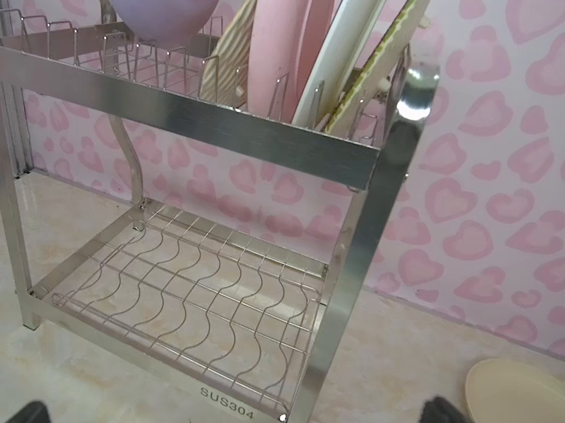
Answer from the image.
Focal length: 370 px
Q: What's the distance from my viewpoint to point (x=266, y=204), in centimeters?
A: 72.8
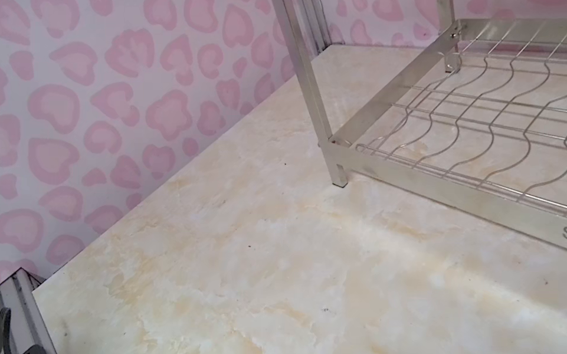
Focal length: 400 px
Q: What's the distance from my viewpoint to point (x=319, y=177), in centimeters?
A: 54.9
